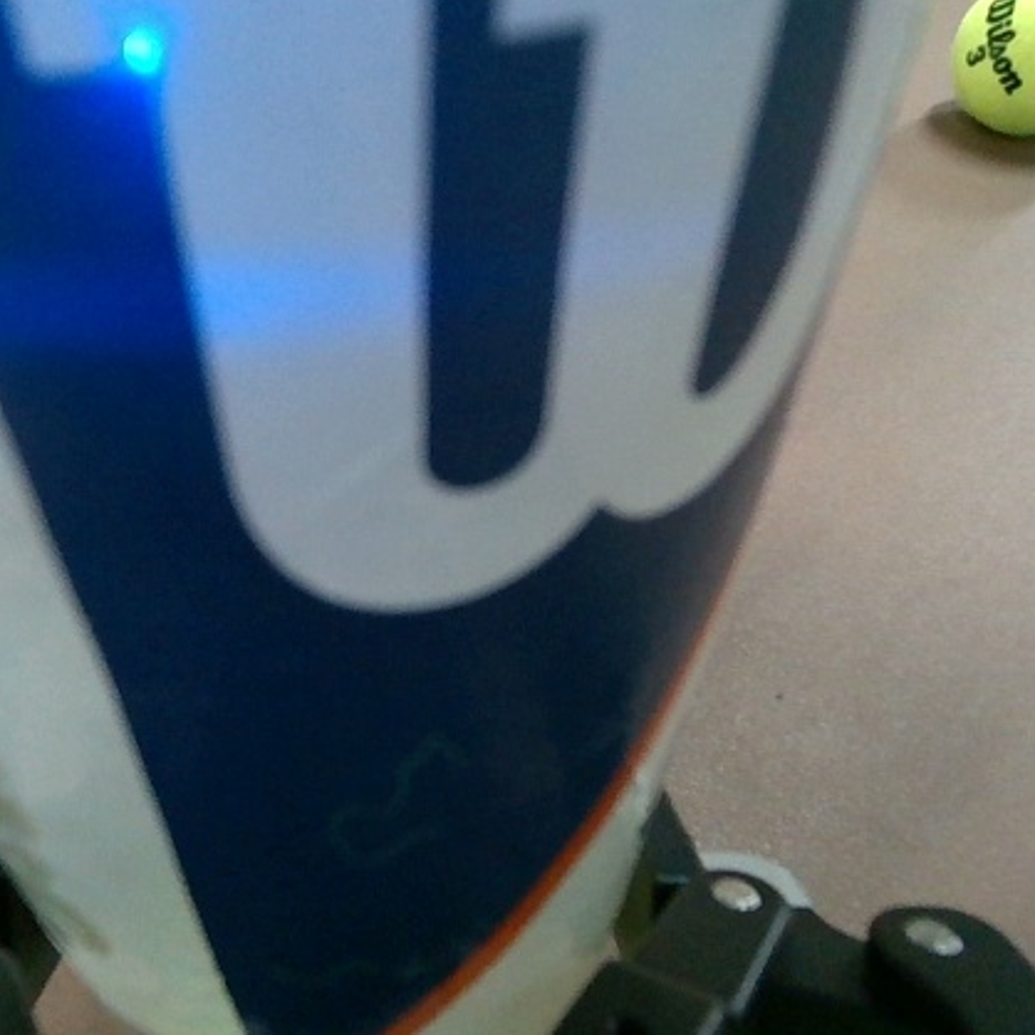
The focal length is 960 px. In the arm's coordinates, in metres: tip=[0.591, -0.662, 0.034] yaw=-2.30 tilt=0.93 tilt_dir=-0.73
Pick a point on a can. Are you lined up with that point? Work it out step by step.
Can: pixel (362, 342)
Going straight down, the gripper lands at: (365, 911)
Gap right in the image ≈ 0.007 m
Gap up in the image ≈ -0.017 m (as if seen from straight overhead; perspective puts the point's pixel above the landing spot)
Image right, in the arm's axes = (cos(yaw), sin(yaw)) = (cos(-2.30), sin(-2.30)) = (-0.666, -0.746)
Image up, in the arm's axes = (-sin(yaw), cos(yaw)) = (0.746, -0.666)
Move = gap right × image right + gap up × image up = 0.007 × (-0.666, -0.746) + (-0.017) × (0.746, -0.666) = (-0.017, 0.006) m
Goal = tip + move = (0.591, -0.662) + (-0.017, 0.006) = (0.574, -0.656) m
Distance to move = √((-0.017)² + 0.006²) = 0.018 m
Lined up (within 0.02 m)? 0.018 < 0.02, so yes
